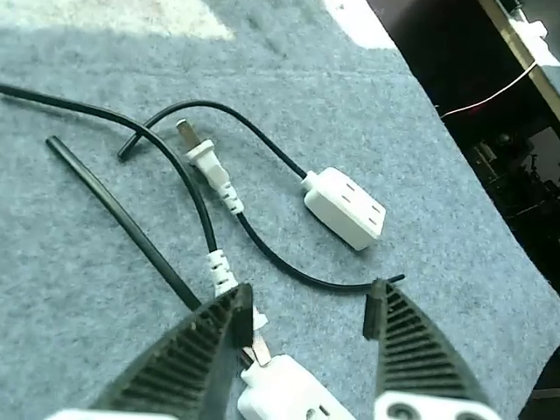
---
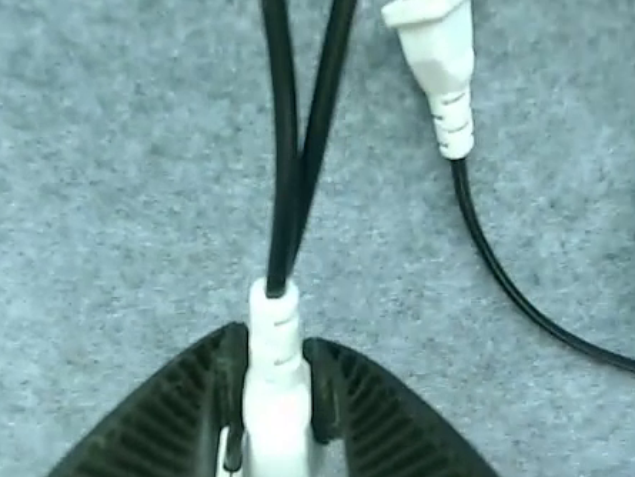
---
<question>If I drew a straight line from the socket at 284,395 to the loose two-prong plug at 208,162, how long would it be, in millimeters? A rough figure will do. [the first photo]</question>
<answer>112</answer>
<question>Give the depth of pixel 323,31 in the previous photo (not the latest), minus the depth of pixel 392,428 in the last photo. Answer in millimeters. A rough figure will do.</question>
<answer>231</answer>
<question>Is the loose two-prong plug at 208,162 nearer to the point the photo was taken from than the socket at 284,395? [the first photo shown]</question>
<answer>no</answer>
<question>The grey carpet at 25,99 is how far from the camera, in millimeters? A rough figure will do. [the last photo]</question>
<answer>159</answer>
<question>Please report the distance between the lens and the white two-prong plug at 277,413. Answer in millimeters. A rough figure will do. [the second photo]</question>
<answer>119</answer>
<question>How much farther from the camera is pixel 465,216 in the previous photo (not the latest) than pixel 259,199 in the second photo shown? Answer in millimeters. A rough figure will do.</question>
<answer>171</answer>
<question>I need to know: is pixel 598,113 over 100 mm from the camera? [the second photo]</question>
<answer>yes</answer>
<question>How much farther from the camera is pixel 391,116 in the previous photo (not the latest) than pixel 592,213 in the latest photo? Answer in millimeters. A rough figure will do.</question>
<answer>165</answer>
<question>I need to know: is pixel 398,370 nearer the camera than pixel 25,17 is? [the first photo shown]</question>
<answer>yes</answer>
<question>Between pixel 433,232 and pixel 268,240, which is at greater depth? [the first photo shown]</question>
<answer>pixel 433,232</answer>
